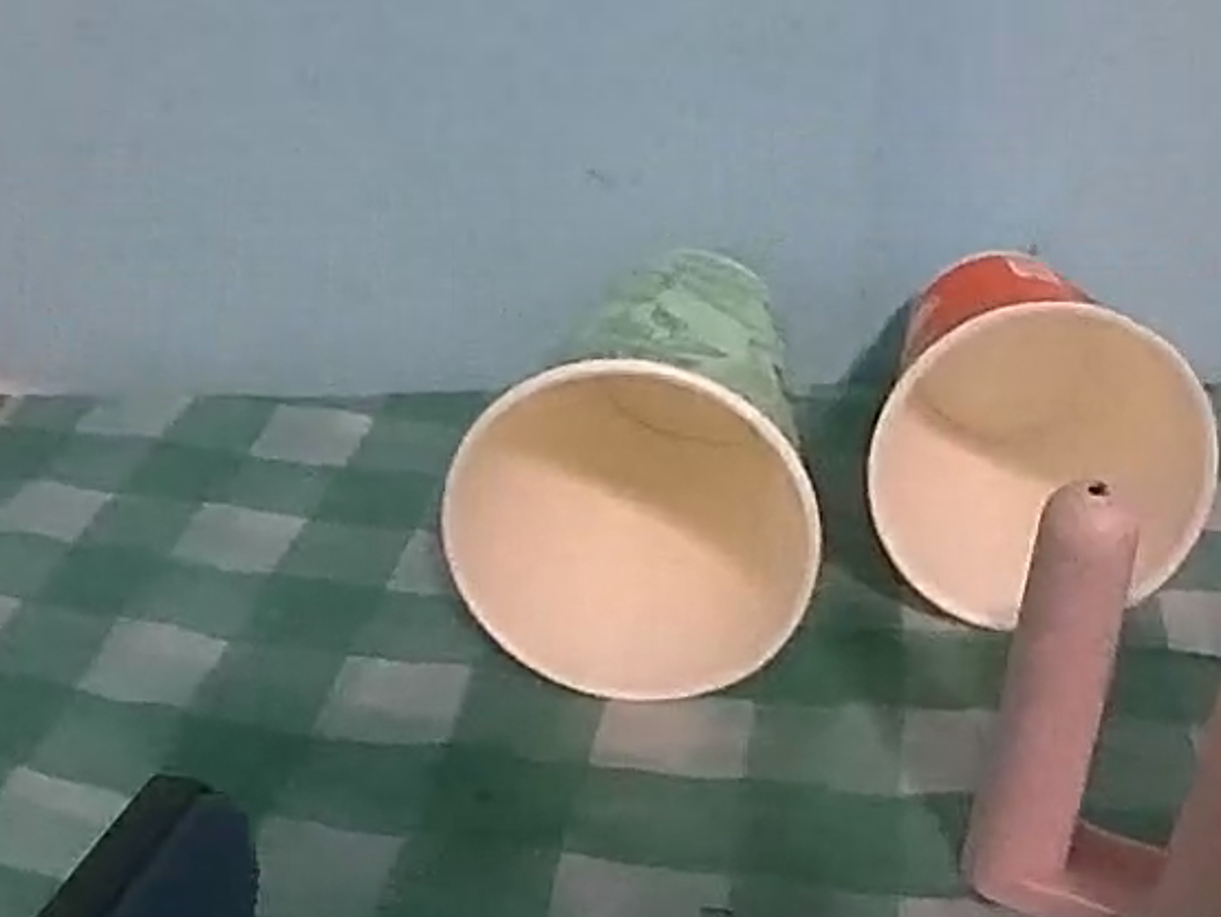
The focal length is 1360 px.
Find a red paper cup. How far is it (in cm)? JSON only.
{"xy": [1030, 391], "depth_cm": 34.8}
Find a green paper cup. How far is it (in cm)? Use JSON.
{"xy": [624, 521], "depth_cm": 35.0}
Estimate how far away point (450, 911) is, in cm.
25.4
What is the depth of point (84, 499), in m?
0.379
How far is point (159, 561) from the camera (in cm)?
35.3
